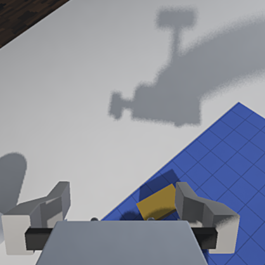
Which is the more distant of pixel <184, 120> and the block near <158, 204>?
pixel <184, 120>
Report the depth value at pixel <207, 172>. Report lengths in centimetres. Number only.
32.4
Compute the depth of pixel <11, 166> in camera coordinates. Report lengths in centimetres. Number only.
38.6
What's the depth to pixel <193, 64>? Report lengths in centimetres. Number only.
44.4
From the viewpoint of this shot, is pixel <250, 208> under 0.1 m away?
No.
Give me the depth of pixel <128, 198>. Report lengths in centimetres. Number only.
32.2
